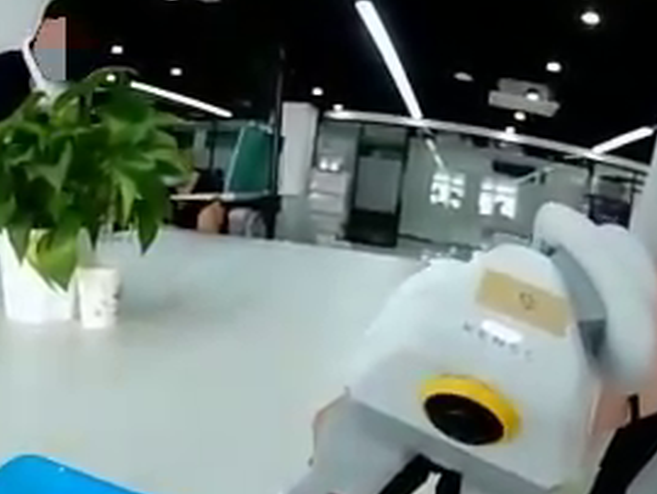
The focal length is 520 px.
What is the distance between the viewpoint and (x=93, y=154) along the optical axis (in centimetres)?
56.2

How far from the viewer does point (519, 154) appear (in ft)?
16.052

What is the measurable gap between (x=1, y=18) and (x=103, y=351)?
3.056 metres

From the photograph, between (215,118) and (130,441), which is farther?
(215,118)

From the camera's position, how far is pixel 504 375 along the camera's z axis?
0.409ft

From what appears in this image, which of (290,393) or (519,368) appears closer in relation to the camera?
(519,368)

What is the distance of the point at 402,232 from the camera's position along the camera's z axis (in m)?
5.061

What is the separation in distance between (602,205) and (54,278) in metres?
5.390

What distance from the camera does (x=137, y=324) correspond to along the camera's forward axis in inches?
25.23

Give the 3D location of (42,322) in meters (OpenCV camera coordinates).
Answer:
(-0.379, 0.084, 0.605)

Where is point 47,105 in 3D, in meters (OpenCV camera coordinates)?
(-0.371, -0.208, 0.606)

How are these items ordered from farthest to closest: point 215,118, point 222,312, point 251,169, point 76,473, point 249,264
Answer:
point 215,118 → point 251,169 → point 249,264 → point 222,312 → point 76,473

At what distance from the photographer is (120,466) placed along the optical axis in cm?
30.8

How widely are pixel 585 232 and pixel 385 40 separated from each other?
4.648 meters

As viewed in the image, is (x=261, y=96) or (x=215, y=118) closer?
(x=261, y=96)

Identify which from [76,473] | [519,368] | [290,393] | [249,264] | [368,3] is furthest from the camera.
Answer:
[368,3]

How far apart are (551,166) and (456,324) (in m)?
5.308

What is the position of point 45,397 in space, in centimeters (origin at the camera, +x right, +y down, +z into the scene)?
(-25.3, 12.3, 39.3)

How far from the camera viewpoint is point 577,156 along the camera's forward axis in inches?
190.27

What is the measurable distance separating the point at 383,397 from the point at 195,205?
1.829 meters

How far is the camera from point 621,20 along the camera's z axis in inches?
127.41

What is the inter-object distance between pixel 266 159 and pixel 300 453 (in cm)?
156.6

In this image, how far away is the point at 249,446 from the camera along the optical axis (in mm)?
363
